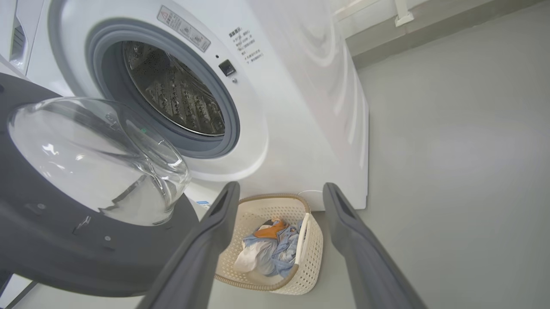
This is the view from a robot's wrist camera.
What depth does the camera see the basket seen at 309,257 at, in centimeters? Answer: 46.3
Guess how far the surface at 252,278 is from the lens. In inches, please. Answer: 23.5
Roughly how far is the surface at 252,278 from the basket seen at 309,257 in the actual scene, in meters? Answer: 0.225
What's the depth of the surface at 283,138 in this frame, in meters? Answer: 0.404
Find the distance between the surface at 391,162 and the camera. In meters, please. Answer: 0.605
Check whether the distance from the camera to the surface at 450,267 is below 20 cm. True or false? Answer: False.
